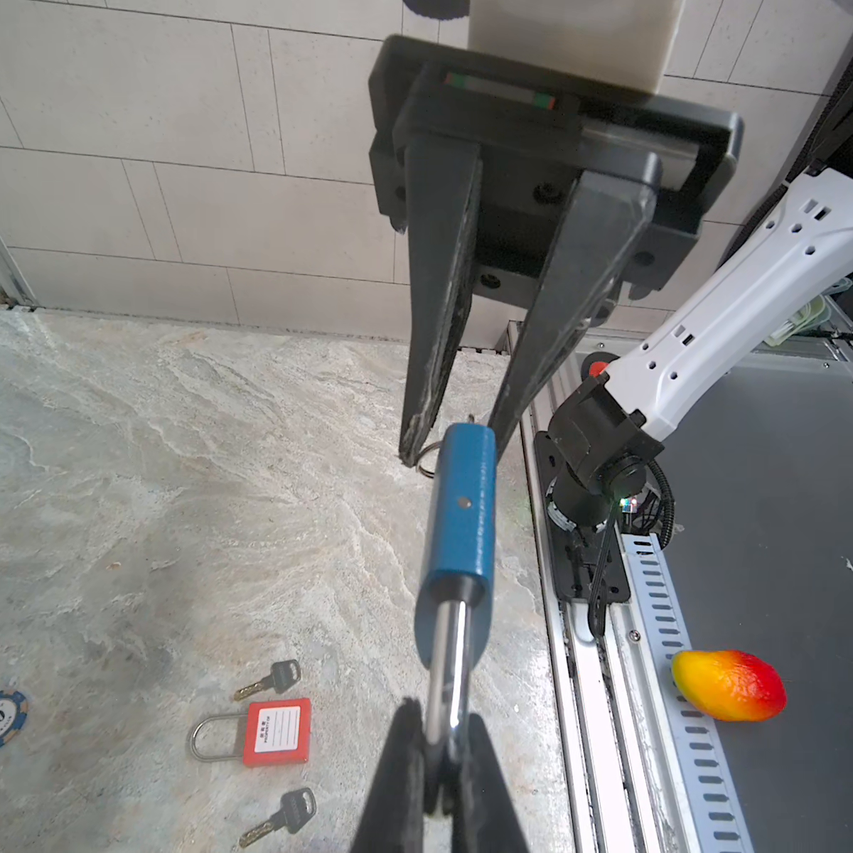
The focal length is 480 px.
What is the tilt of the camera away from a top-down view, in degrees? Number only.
43
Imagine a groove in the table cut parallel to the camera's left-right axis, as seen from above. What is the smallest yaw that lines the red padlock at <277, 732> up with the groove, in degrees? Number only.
1
